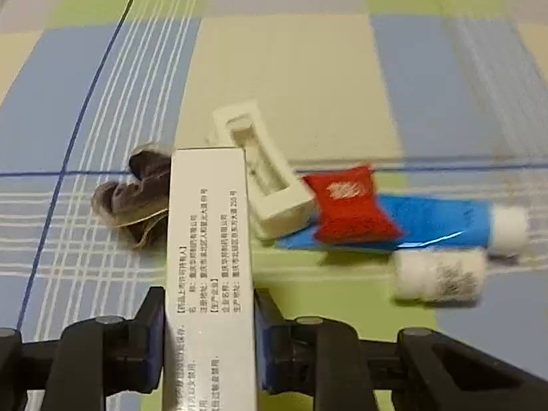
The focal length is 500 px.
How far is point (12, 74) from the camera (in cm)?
39.2
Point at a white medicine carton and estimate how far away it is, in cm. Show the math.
Location: (209, 261)
Edges: (166, 290), (253, 290)
Apparent size = 253 − 166 = 87 px
True size ≈ 2.5 cm
Depth = focal length × true size / apparent size = 500 × 2.5 / 87 = 14.4 cm
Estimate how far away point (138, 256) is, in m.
0.272
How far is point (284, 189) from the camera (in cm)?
25.9
